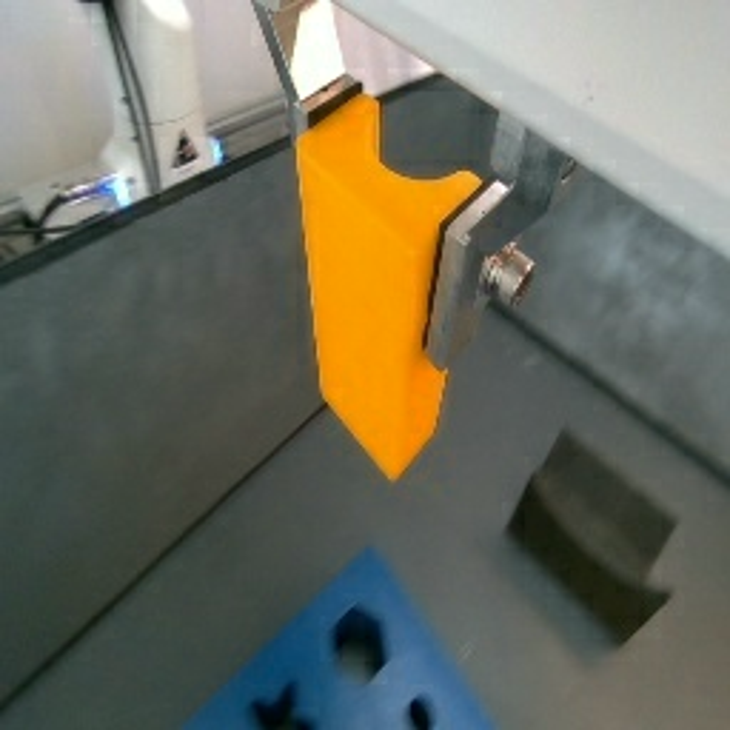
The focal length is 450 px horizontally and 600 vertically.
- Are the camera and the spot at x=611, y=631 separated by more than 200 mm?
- Yes
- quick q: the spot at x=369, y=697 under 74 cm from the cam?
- Yes
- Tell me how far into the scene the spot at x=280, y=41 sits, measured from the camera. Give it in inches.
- Approximately 4.5 in
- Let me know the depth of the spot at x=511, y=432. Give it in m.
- Approximately 0.513 m
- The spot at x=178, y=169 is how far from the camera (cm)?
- Approximately 56.7 cm
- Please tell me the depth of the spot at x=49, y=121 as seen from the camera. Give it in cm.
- Approximately 71.2 cm
